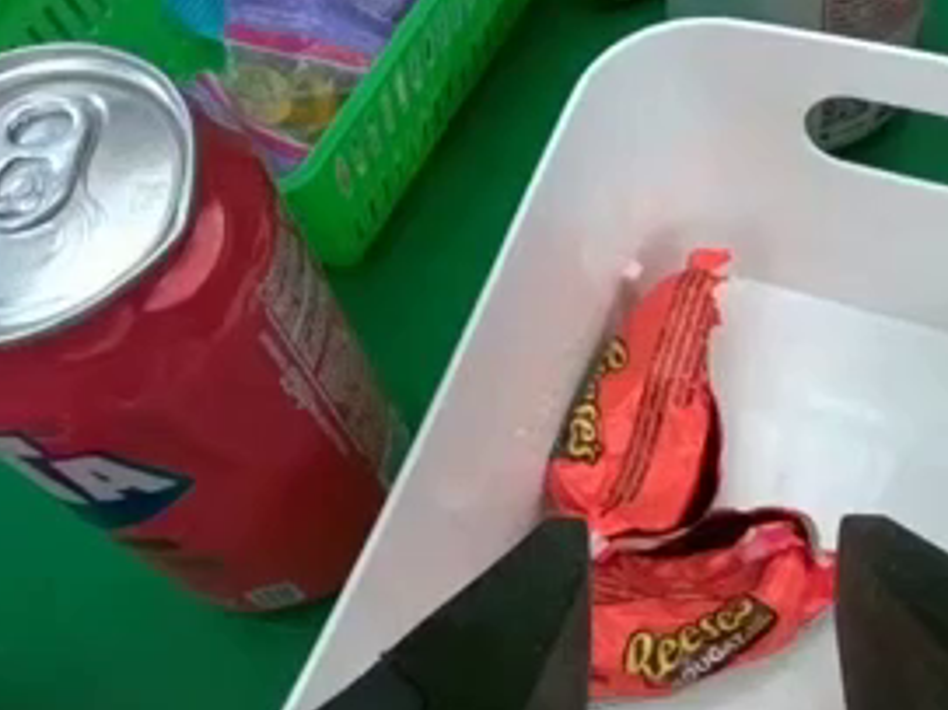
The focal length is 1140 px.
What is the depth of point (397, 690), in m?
0.070
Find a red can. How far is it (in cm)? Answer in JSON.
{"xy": [82, 274], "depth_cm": 15.9}
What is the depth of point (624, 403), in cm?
24.3
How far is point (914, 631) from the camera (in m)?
0.081
